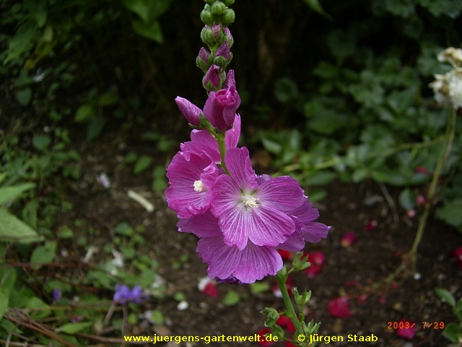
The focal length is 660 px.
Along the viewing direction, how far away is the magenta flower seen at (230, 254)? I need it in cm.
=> 32.6 centimeters
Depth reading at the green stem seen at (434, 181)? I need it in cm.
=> 54.4 centimeters
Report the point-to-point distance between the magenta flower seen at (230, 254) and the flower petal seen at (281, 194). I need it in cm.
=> 3.9 centimeters
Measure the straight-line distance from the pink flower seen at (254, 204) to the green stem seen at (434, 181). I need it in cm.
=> 26.9 centimeters
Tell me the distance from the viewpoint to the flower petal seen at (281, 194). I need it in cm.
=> 32.3 centimeters
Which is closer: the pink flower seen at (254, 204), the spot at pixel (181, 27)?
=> the pink flower seen at (254, 204)
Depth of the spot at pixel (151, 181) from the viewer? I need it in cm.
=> 62.4 centimeters
